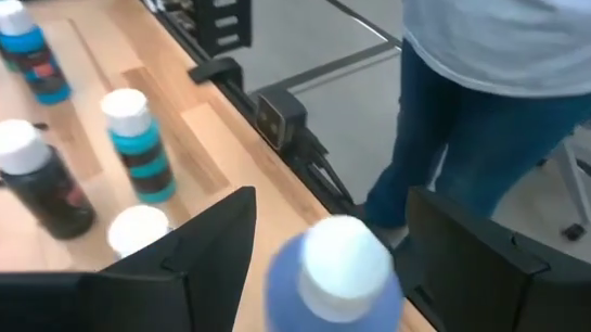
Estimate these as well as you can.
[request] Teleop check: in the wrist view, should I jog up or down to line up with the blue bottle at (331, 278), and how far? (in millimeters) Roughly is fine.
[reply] 19 mm down
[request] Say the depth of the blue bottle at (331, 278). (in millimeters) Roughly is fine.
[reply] 104 mm
